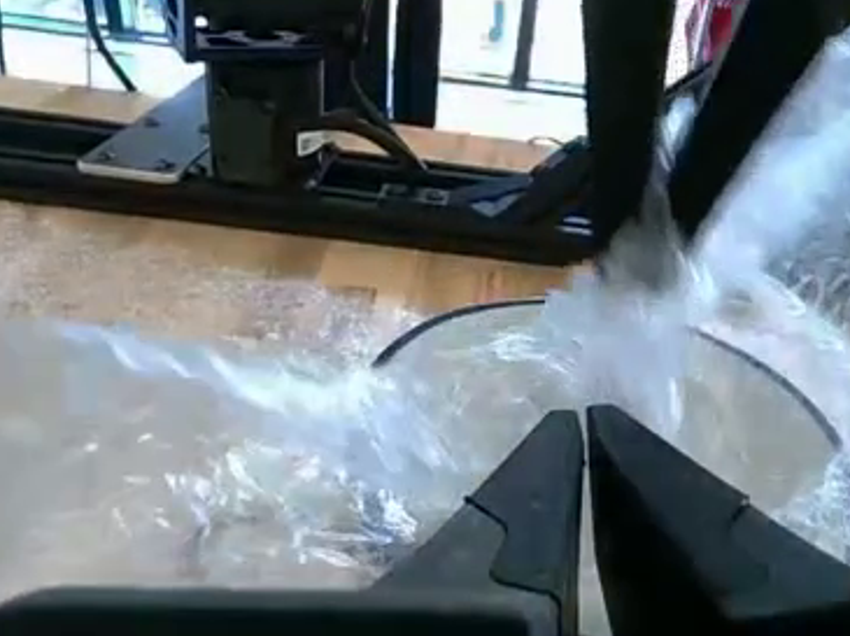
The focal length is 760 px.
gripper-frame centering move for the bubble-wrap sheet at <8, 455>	18 cm left, 7 cm down
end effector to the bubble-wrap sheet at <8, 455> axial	12 cm
